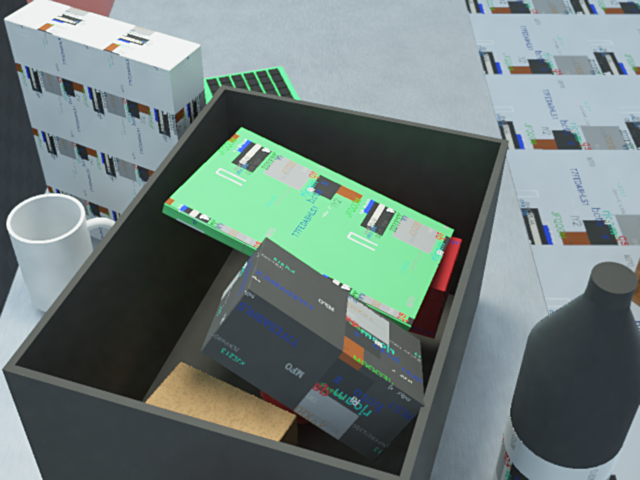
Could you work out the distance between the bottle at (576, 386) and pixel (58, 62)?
about 60 cm
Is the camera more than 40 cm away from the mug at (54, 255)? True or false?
true
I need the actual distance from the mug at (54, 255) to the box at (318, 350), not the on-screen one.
about 42 cm
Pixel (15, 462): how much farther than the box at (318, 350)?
about 23 cm
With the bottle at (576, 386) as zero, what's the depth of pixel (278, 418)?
about 21 cm
